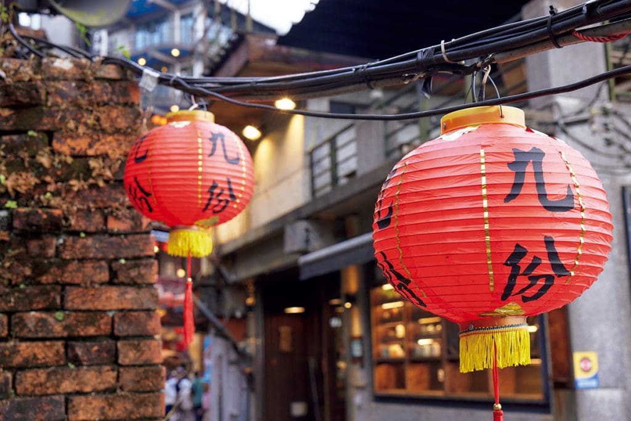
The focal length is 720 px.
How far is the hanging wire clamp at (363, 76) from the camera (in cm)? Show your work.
Opposite edges: (365, 64), (370, 89)
True size ≈ 13.9 cm
Size in pixels = √((370 − 365)² + (89 − 64)²) = 25 px
Depth = focal length × true size / size in pixels = 720 × 13.9 / 25 = 400.3 cm
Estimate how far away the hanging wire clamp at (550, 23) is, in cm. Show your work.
Opposite edges: (550, 5), (556, 48)
True size ≈ 18.7 cm
Size in pixels = √((556 − 550)² + (48 − 5)²) = 43 px
Depth = focal length × true size / size in pixels = 720 × 18.7 / 43 = 313.1 cm
